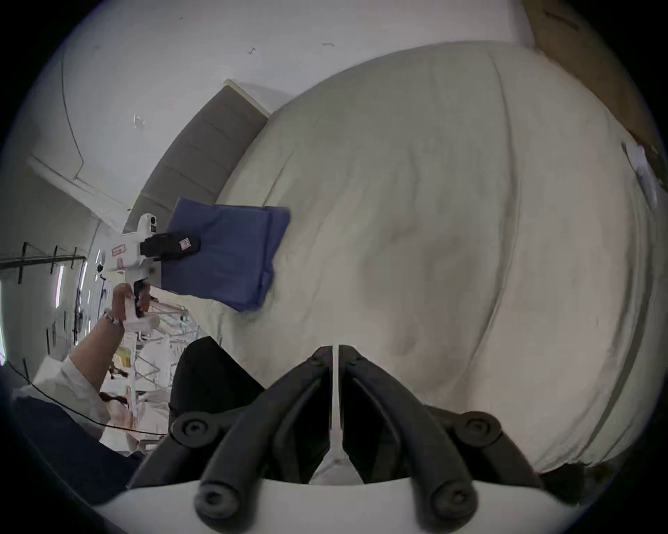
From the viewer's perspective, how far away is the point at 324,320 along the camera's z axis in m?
0.247

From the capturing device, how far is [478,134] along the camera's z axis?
198mm

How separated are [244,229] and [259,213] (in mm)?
42

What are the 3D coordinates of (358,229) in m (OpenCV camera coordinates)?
(0.033, -0.052, 0.265)

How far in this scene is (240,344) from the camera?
32.8 centimetres

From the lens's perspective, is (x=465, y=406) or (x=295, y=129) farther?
(x=295, y=129)

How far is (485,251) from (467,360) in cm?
11.1

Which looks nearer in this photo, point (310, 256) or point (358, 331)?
point (358, 331)

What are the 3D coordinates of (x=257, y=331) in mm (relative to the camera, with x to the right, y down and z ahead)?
(-130, 110, 312)

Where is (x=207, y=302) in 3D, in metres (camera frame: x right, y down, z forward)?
(-0.342, 0.096, 0.461)

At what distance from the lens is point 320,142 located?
1.353ft

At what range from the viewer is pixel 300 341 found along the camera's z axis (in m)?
0.257

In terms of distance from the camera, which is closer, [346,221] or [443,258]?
[443,258]

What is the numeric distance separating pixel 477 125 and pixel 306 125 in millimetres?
494

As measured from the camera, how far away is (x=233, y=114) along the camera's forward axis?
2.546 ft

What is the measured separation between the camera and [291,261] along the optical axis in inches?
12.48

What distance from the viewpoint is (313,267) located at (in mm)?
286

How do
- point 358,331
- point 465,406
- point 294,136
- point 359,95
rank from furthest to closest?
point 294,136 → point 359,95 → point 358,331 → point 465,406

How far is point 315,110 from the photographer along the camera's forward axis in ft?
1.769

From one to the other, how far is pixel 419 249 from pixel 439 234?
3.0 cm

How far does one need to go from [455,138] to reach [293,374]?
0.344m

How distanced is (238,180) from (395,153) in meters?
0.649

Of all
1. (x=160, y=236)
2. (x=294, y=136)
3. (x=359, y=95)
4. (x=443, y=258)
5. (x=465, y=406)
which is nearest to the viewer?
(x=465, y=406)
